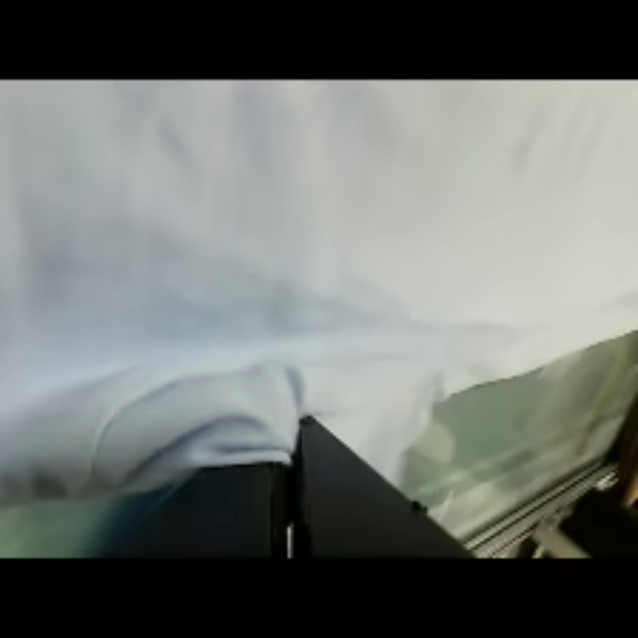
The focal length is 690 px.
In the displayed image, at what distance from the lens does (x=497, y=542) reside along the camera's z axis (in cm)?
52.7

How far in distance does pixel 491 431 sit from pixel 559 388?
0.092 metres

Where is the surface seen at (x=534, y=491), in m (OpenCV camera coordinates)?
(0.189, 0.129, 0.546)

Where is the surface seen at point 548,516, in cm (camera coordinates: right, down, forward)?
(22.6, 16.9, 61.7)

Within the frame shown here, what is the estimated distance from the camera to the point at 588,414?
0.561 metres

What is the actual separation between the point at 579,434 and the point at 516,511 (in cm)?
9.0

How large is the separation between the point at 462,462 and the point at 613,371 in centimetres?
23.4

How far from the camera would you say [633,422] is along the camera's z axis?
27.33 inches

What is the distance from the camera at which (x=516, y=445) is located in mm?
458

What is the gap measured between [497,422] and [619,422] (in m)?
0.321

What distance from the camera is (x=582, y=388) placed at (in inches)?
20.22

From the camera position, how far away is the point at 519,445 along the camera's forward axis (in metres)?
0.462

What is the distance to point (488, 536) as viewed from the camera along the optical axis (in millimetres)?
506

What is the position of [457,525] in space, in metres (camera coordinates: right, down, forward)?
(0.103, 0.126, 0.441)

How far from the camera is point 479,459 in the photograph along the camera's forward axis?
1.364 feet

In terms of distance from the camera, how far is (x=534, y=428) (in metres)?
0.469
